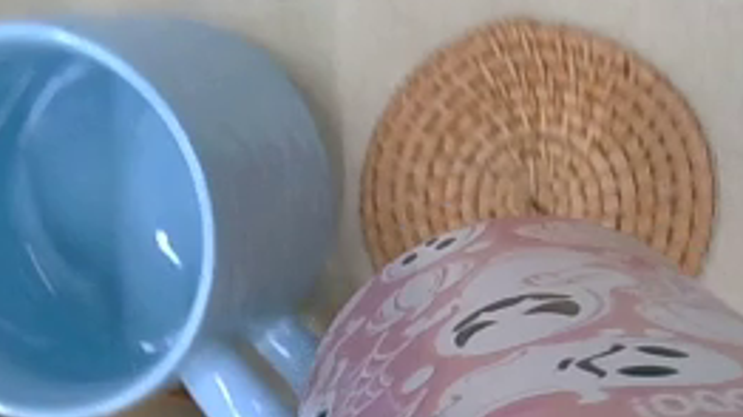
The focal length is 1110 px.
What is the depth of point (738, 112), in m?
0.299
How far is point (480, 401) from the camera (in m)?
0.121
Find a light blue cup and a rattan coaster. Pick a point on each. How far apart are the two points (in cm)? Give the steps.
Light blue cup: at (97, 194), depth ≈ 32.6 cm
Rattan coaster: at (534, 117), depth ≈ 30.6 cm
Difference across the image ≈ 12.7 cm
Depth difference = 32.6 − 30.6 = 2.0 cm
Distance = √(difference across the image² + depth difference²) = √(12.7² + 2.0²) = 12.9 cm
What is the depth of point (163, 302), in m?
0.328
